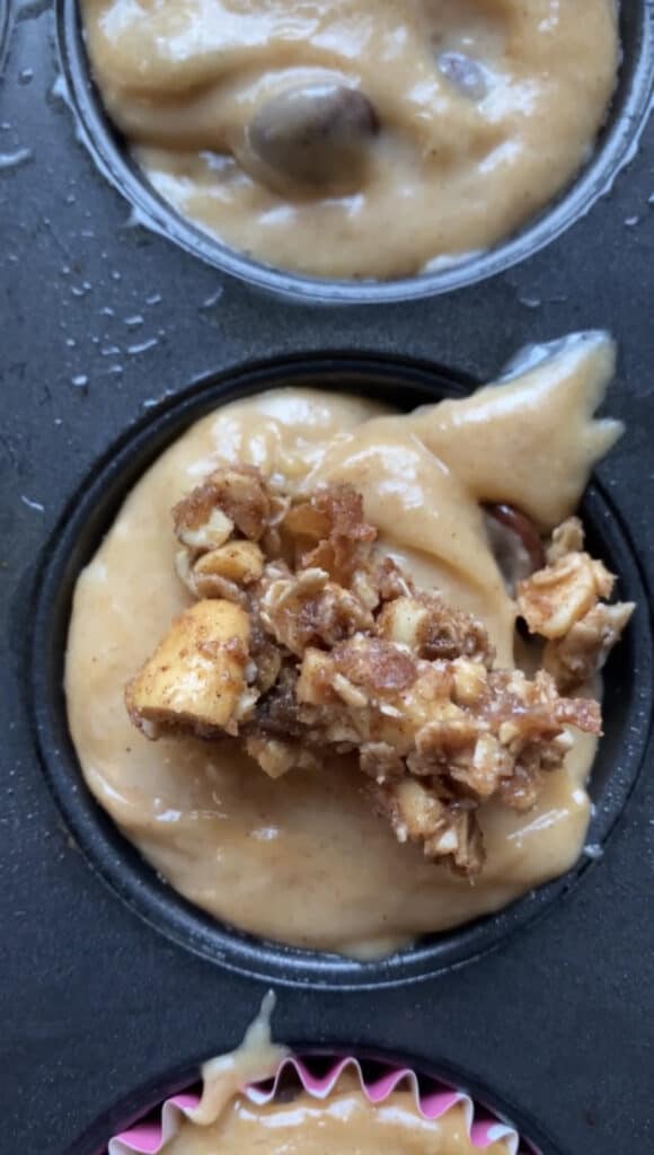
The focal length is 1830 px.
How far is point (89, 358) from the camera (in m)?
0.205
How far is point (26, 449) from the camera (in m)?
0.205
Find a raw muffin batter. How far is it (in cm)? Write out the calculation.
Pixel: (440, 543)
Edges: (214, 913), (574, 340)
Size in pixels = √((574 - 214)² + (913 - 340)²) = 677 px
Real size ≈ 7.5 cm
Depth = focal length × real size / size in pixels = 1830 × 7.5 / 677 = 20.3 cm
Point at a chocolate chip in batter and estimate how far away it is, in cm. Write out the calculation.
Pixel: (315, 137)
Edges: (248, 139), (374, 134)
Size in pixels = √((374 - 248)² + (139 - 134)²) = 126 px
Real size ≈ 1.4 cm
Depth = focal length × real size / size in pixels = 1830 × 1.4 / 126 = 20.3 cm
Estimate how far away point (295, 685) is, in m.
0.193
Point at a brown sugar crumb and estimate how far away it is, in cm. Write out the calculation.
Pixel: (369, 661)
Edges: (178, 571), (598, 730)
Size in pixels = √((598 - 178)² + (730 - 571)²) = 449 px
Real size ≈ 4.7 cm
Depth = focal length × real size / size in pixels = 1830 × 4.7 / 449 = 19.2 cm
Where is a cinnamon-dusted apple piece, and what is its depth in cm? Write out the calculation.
Pixel: (195, 675)
Edges: (152, 737), (240, 607)
Size in pixels = √((240 - 152)² + (737 - 607)²) = 157 px
Real size ≈ 1.6 cm
Depth = focal length × real size / size in pixels = 1830 × 1.6 / 157 = 18.6 cm
